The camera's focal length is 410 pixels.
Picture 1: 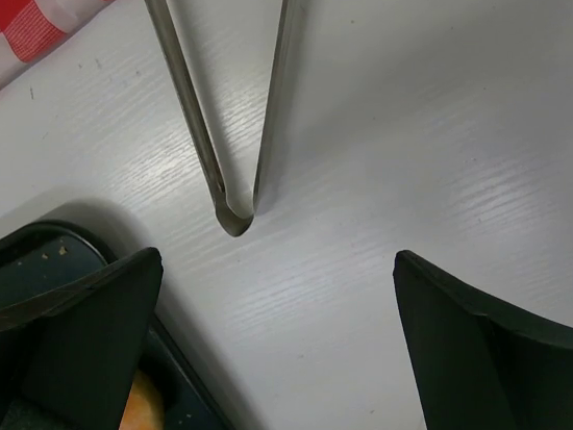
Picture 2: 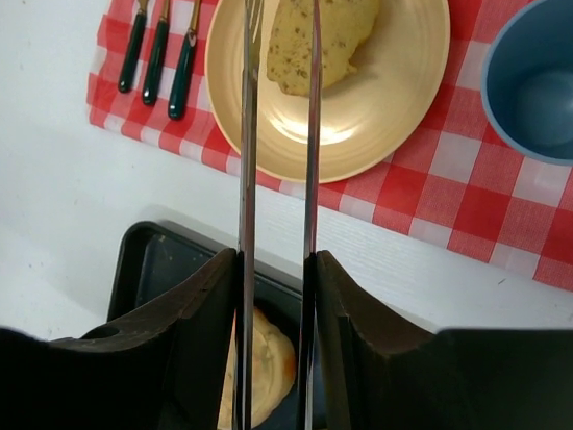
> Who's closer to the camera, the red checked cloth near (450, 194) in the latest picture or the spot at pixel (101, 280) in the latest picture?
red checked cloth near (450, 194) in the latest picture
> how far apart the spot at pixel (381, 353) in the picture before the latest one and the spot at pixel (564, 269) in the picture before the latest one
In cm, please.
11.4
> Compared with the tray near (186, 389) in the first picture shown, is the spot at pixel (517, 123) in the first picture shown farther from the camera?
Nope
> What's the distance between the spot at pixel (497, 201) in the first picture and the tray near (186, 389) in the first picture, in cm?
23.6
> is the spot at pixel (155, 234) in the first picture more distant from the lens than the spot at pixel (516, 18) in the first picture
Yep
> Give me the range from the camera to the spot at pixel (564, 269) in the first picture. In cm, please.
22.0
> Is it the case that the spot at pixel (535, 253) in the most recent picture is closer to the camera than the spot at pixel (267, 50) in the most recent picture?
Yep
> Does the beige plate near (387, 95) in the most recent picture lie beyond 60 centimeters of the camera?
Nope
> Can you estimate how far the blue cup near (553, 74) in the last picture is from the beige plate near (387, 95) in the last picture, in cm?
10.7
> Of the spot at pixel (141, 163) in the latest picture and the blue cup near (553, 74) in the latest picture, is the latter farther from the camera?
Nope
